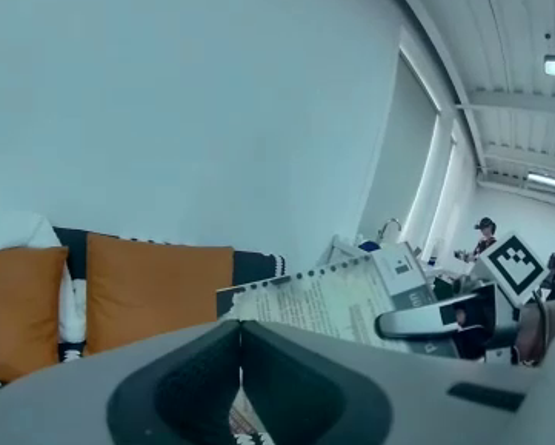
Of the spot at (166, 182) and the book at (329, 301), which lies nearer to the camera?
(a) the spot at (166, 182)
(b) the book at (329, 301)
(b) the book at (329, 301)
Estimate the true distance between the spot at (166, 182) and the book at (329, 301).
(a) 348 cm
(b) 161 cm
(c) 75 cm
(c) 75 cm
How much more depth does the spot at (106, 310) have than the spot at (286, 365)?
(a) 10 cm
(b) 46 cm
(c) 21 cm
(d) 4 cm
(b) 46 cm
